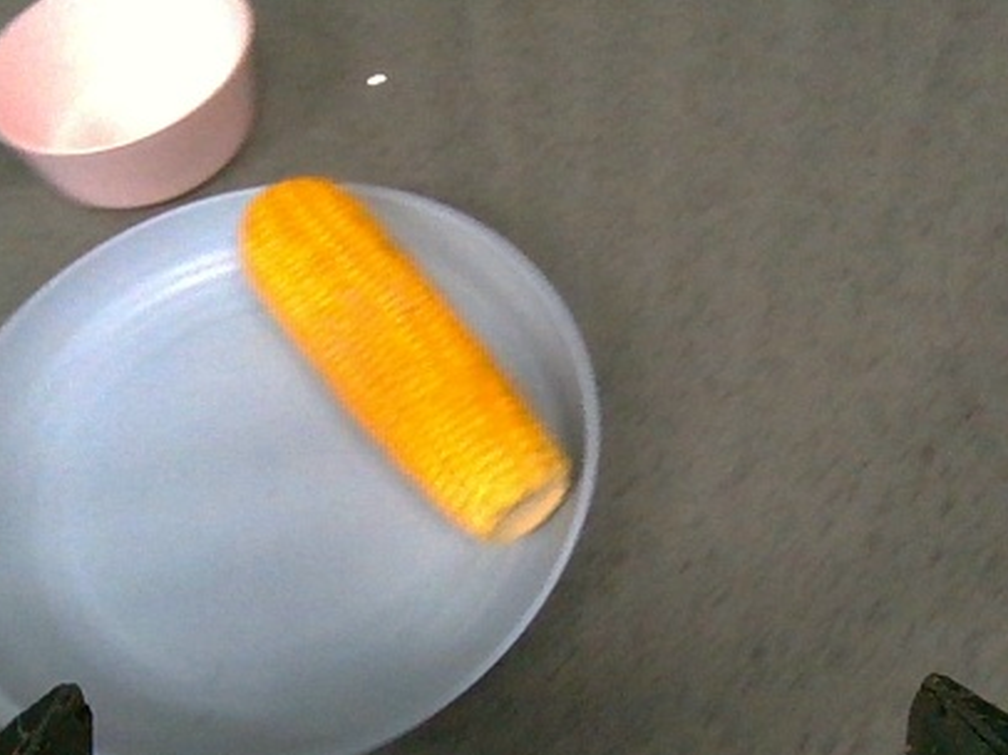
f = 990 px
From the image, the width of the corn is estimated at 1.8 inches.
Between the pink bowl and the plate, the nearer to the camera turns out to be the plate.
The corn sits 12.6 inches from the camera.
